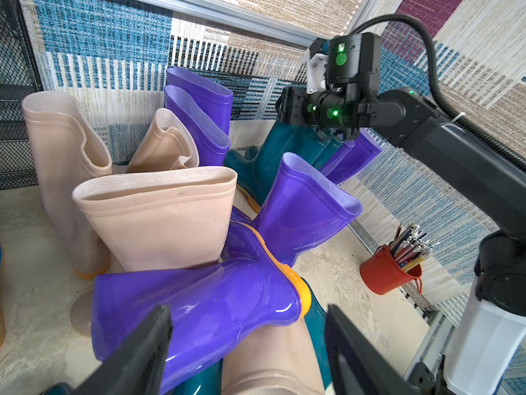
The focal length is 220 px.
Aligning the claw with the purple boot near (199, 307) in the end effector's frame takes 5.1 cm left and 11.9 cm down.
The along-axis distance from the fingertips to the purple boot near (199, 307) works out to 9.3 cm.
